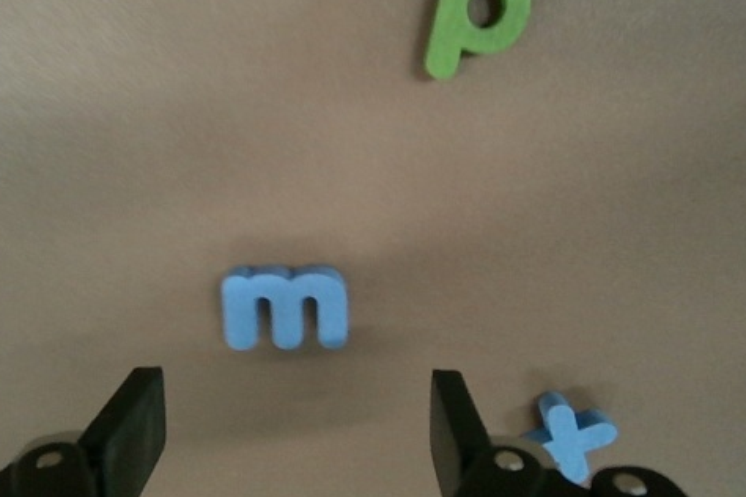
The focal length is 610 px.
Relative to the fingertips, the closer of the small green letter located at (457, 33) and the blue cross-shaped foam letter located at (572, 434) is the blue cross-shaped foam letter.
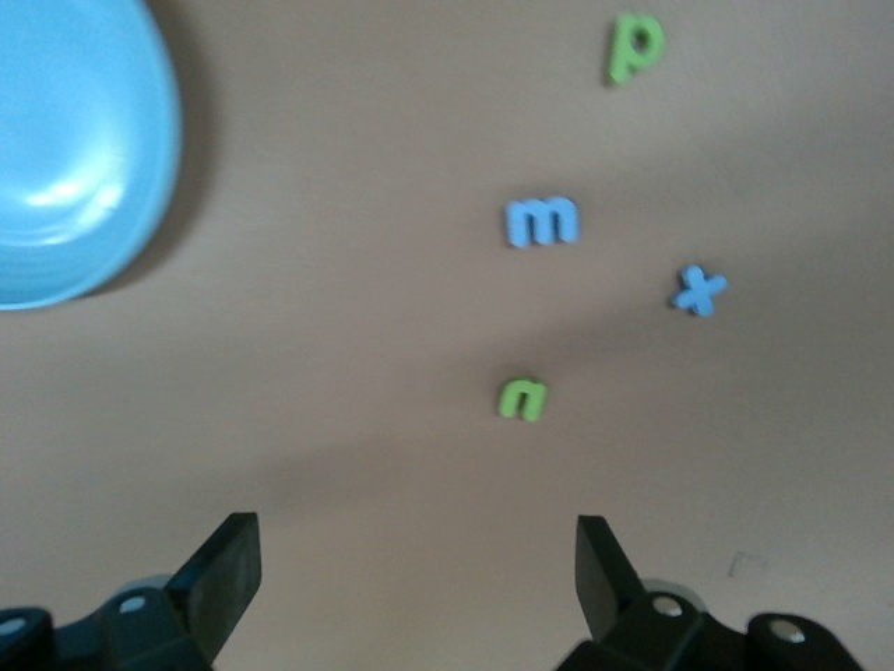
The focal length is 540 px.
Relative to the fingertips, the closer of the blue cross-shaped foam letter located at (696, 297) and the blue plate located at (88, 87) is the blue cross-shaped foam letter.
